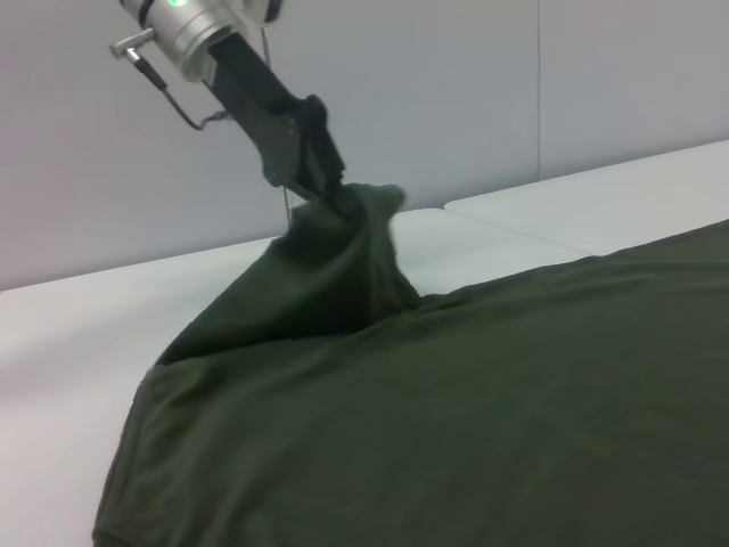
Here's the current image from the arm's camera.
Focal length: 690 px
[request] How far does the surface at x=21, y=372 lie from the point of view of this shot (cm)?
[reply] 53.8 centimeters
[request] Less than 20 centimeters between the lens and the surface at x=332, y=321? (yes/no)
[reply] no
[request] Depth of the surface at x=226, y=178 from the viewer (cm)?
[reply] 81.6 centimeters
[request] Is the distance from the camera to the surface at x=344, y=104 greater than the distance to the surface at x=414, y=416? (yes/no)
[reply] yes
